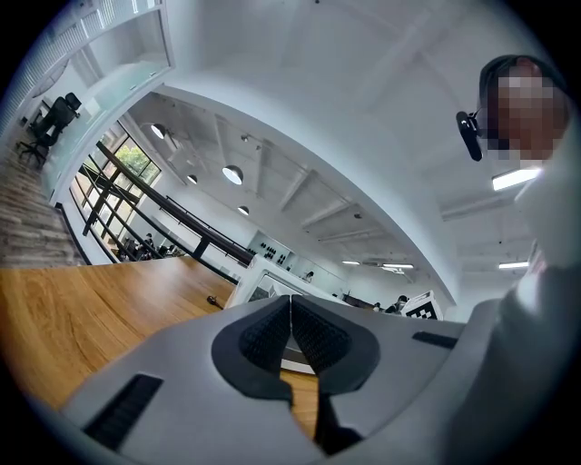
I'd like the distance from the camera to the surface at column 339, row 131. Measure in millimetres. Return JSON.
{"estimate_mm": 1508}
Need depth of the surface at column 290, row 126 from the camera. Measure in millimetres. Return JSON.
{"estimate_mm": 1292}
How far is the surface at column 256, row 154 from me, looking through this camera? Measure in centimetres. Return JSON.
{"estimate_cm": 387.4}
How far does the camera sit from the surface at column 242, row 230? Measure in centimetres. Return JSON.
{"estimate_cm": 622.3}
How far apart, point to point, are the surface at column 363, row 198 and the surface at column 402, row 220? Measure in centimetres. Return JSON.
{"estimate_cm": 71.7}
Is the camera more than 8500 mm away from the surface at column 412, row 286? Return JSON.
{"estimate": false}
